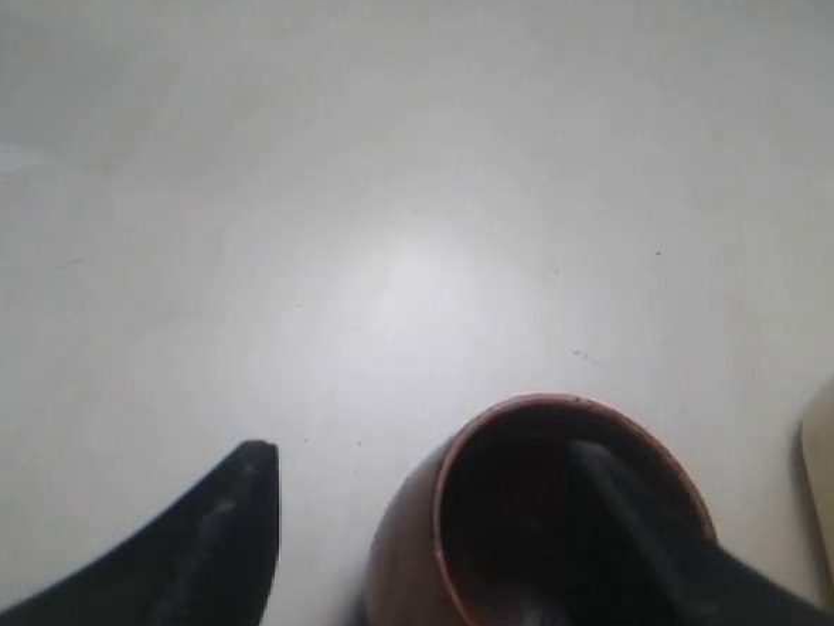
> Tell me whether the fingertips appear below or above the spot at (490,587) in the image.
In the image, the fingertips are above the spot at (490,587).
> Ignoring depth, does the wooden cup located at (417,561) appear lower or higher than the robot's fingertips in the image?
In the image, the wooden cup located at (417,561) appears lower than the robot's fingertips.
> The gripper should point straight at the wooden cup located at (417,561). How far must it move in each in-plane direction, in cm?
Move 0.1 cm to the left and 3.1 cm down to align with the wooden cup located at (417,561).
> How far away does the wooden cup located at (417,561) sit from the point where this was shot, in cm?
The camera is 14.9 cm from the wooden cup located at (417,561).
